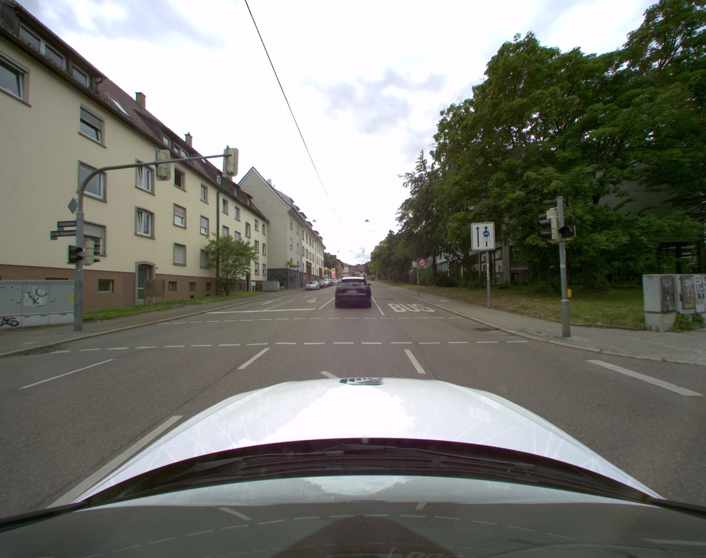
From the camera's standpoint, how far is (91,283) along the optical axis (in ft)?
44.2

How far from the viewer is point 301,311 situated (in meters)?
13.1

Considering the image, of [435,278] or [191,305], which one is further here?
[435,278]

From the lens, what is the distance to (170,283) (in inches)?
759

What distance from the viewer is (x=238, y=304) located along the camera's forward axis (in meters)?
18.4

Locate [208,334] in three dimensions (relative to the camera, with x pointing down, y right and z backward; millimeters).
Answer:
(1695, -4463, -7874)

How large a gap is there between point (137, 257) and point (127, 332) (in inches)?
381

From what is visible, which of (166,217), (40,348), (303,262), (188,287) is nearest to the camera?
(40,348)

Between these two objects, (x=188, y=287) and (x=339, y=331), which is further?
(x=188, y=287)

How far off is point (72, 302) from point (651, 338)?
16.3m

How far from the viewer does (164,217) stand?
732 inches

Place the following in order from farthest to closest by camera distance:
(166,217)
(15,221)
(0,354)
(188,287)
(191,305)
(188,287)
(166,217)
(191,305)
(15,221)
(0,354)

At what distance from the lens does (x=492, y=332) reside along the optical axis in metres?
7.48

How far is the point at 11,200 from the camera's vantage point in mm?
10408

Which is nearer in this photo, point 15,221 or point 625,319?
point 625,319

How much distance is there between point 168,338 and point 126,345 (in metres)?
0.90

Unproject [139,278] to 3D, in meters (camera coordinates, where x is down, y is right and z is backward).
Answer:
(0.10, -14.07, -17.00)

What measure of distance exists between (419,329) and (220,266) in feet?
67.7

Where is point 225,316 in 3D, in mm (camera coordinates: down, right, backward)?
(1807, -6164, -12283)

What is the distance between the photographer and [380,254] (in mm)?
55634

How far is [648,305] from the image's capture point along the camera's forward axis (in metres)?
7.12

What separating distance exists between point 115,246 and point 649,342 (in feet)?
72.4

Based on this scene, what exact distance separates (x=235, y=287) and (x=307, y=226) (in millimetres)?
31189
